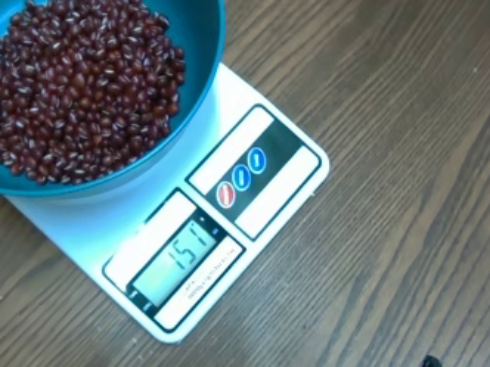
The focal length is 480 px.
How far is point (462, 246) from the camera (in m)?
0.30
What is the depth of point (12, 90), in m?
0.27
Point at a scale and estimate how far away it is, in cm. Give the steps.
Location: (166, 236)
Opposite edges: (89, 276), (260, 95)
Apparent size = √((260 − 89)² + (276 − 95)²) = 249 px
Physical size ≈ 15.1 cm
Distance = focal length × physical size ÷ apparent size = 480 × 15.1 ÷ 249 = 29.1 cm
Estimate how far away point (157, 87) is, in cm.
26.1
